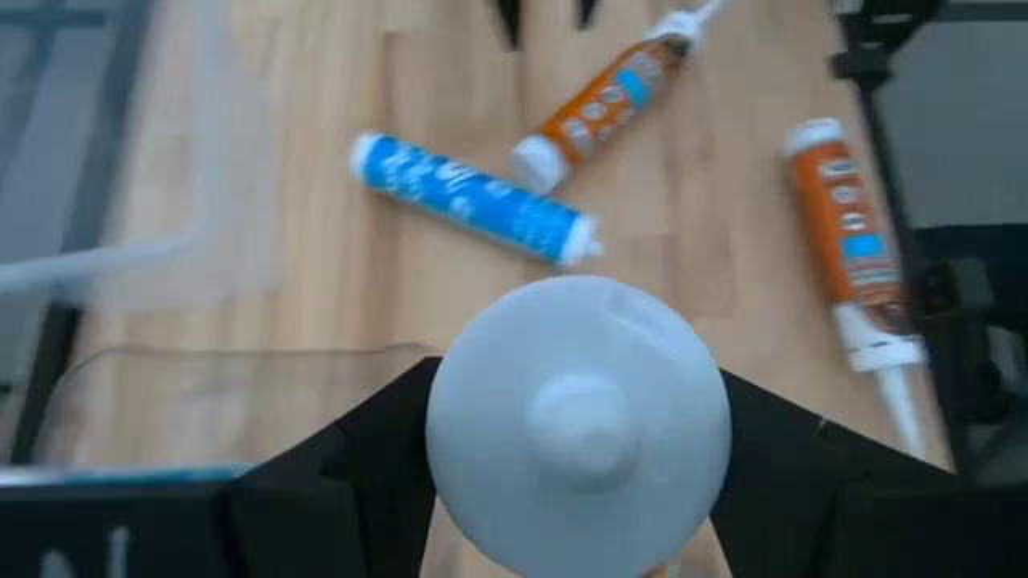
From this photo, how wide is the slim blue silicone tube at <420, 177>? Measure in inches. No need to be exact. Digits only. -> 2
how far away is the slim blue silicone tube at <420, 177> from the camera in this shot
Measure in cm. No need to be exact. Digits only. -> 44
